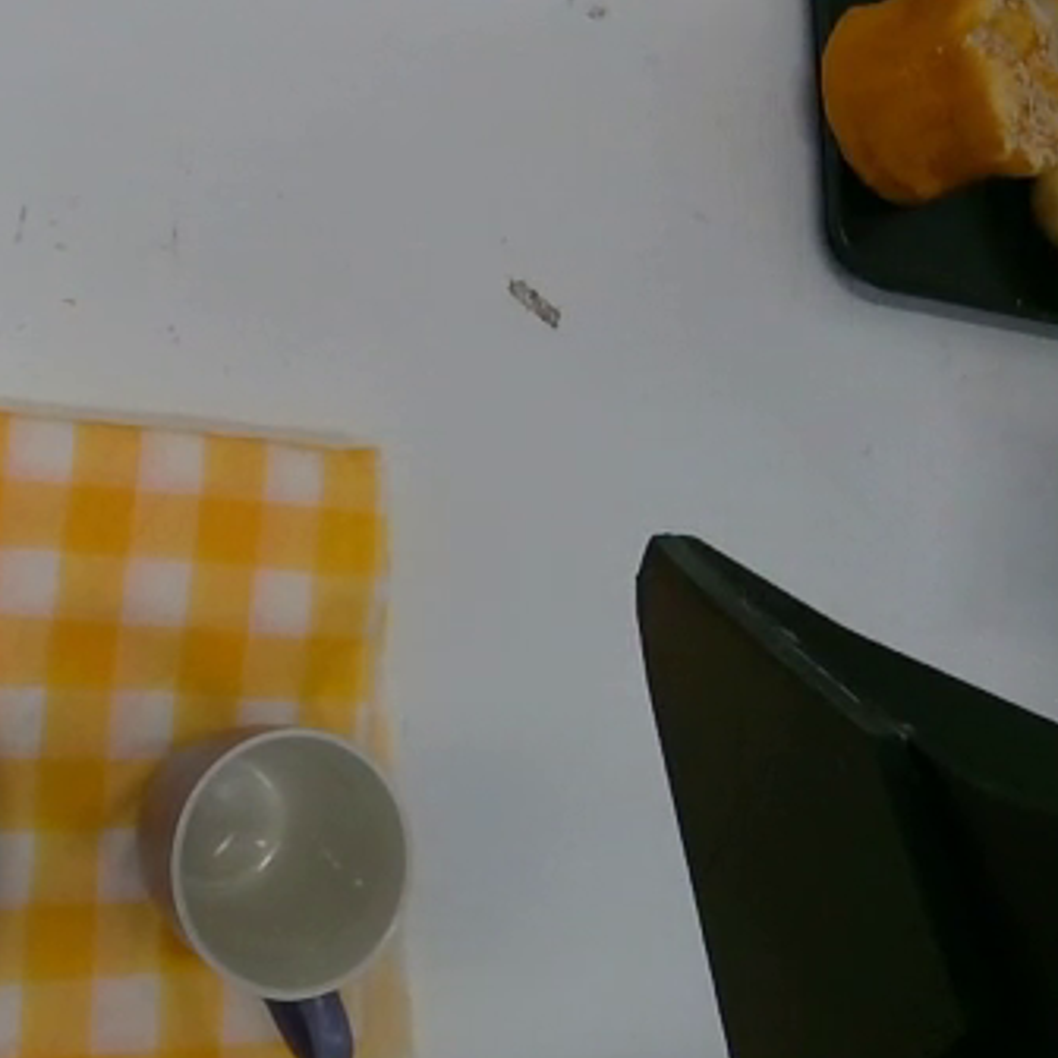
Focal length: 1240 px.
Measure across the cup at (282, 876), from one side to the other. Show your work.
Actual size ≈ 8.1 cm
Edge pixels: (247, 986), (329, 735)
Apparent size = sqrt((329 - 247)^2 + (986 - 735)^2) = 264 px
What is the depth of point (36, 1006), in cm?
43.9
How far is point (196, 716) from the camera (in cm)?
48.3
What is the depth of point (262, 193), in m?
0.546
